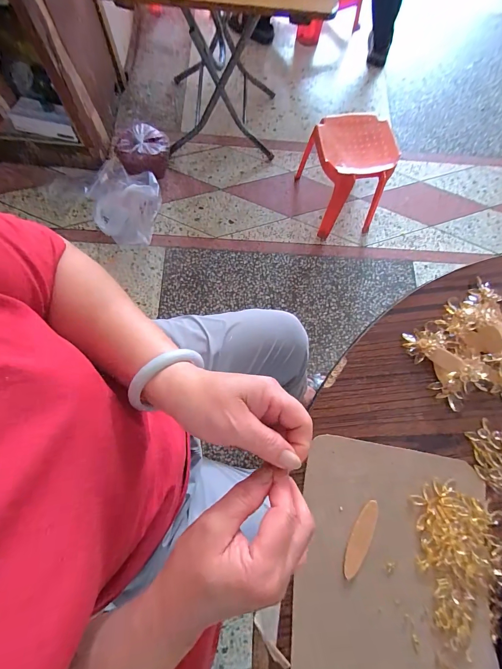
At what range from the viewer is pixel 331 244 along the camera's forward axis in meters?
1.209

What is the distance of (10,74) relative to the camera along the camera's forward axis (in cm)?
106.4

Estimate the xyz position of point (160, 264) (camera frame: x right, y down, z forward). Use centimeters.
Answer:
(-35.8, -28.0, 117.7)

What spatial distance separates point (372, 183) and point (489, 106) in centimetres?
72.6

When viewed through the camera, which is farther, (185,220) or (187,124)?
(187,124)

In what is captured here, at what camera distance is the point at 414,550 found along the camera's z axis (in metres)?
0.287

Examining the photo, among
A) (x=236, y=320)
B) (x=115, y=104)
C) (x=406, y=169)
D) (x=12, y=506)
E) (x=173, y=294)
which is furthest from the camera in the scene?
(x=115, y=104)

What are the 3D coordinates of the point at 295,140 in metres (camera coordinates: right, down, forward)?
(0.199, -0.869, 1.320)

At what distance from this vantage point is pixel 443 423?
32.6 centimetres

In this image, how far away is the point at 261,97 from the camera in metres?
1.398

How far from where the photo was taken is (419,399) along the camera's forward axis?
0.333 meters

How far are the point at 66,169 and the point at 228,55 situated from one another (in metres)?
0.809

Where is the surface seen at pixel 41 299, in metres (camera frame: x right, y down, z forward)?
(-0.181, -0.031, 0.255)

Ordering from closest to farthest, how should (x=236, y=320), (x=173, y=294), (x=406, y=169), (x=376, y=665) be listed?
(x=376, y=665) → (x=236, y=320) → (x=173, y=294) → (x=406, y=169)

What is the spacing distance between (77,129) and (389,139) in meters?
1.194

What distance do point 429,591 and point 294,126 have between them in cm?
157.5

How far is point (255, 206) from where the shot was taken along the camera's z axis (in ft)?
4.153

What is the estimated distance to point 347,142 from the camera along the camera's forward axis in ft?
3.374

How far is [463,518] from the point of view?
29.4 cm

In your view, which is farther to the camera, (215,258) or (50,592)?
(215,258)

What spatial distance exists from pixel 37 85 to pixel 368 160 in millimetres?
1245

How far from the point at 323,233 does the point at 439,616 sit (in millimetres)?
1165

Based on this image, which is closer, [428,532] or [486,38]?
[428,532]
